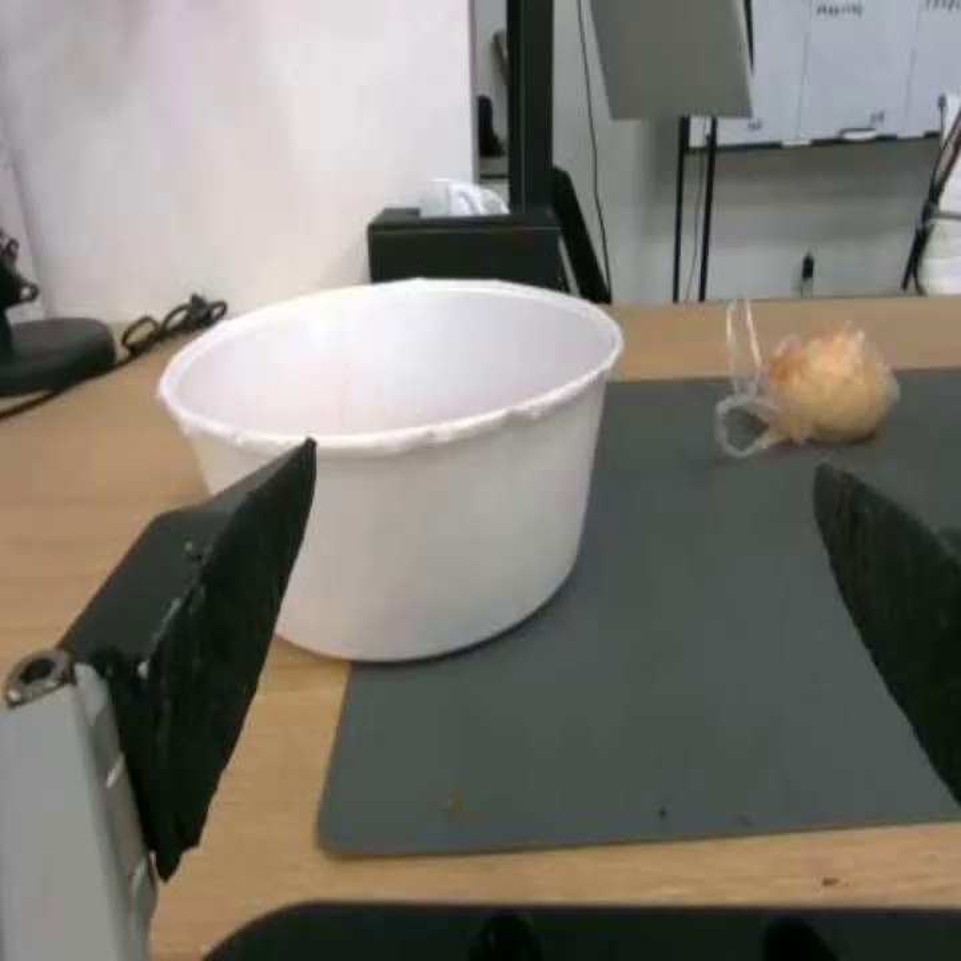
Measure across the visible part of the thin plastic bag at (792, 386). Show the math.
Actual span ≈ 13.3 cm
Edge pixels: (728, 378), (895, 399)
Span in the image = √((895 − 728)² + (399 − 378)²) = 168 px
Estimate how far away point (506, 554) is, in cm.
28.1
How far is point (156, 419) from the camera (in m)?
0.540
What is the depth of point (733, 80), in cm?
169.0
